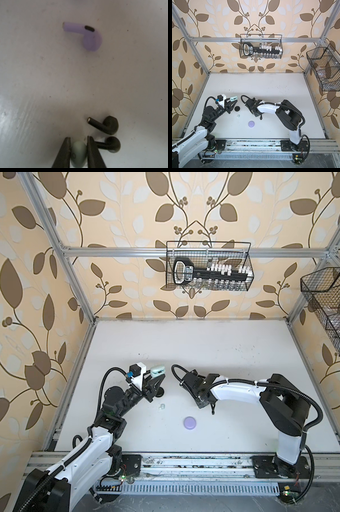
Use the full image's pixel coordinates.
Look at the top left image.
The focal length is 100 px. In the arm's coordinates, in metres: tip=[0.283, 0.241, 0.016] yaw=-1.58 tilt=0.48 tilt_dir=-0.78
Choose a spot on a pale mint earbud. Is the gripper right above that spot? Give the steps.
Pale mint earbud: pixel (78, 154)
Where the gripper would land: (77, 142)
Error right in the picture ≈ -0.003 m
Error up in the picture ≈ -0.002 m
Picture right, in the arm's axes = (cos(yaw), sin(yaw)) = (cos(-1.58), sin(-1.58)) = (-0.009, -1.000)
Picture up, in the arm's axes = (-sin(yaw), cos(yaw)) = (1.000, -0.009)
Move = error right × picture right + error up × picture up = -0.003 × (-0.009, -1.000) + (-0.002) × (1.000, -0.009) = (-0.002, 0.003) m
Goal = tip + move = (0.283, 0.241) + (-0.002, 0.003) = (0.281, 0.244) m
Length of the move = √((-0.002)² + 0.003²) = 0.004 m
Lined up (within 0.02 m)? 0.004 < 0.02, so yes
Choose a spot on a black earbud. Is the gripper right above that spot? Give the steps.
Black earbud: pixel (109, 145)
Where the gripper would land: (77, 142)
Error right in the picture ≈ 0.034 m
Error up in the picture ≈ -0.010 m
Picture right, in the arm's axes = (cos(yaw), sin(yaw)) = (cos(-1.58), sin(-1.58)) = (-0.009, -1.000)
Picture up, in the arm's axes = (-sin(yaw), cos(yaw)) = (1.000, -0.009)
Move = error right × picture right + error up × picture up = 0.034 × (-0.009, -1.000) + (-0.010) × (1.000, -0.009) = (-0.010, -0.034) m
Goal = tip + move = (0.283, 0.241) + (-0.010, -0.034) = (0.273, 0.207) m
Length of the move = √((-0.010)² + (-0.034)²) = 0.035 m
Lined up (within 0.02 m)? 0.035 ≥ 0.02, so no
